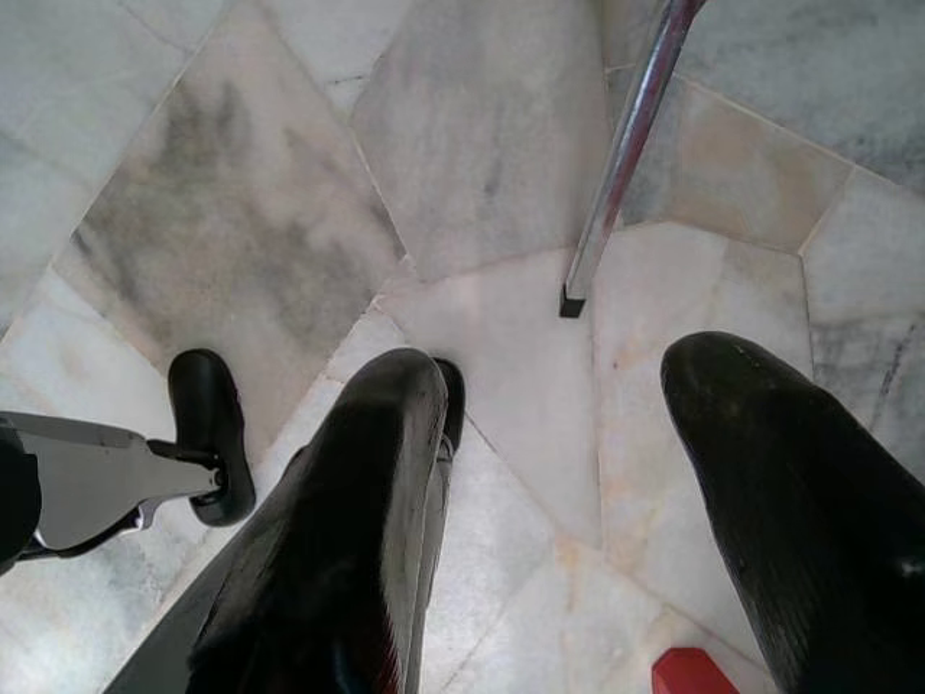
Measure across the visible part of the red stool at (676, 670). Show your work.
True size ≈ 7.2 cm
Endpoints: (652, 670), (720, 670)
Size in the image = 720 − 652 = 68 px
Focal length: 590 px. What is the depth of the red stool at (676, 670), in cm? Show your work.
Distance = focal length × true size ÷ size in the image = 590 × 7.2 ÷ 68 = 62.5 cm
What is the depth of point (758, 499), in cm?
7.2
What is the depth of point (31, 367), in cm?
63.9
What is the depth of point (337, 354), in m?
0.640
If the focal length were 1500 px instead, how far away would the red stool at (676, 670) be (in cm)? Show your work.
Distance = focal length × true size ÷ size in the image = 1500 × 7.2 ÷ 68 = 158.8 cm
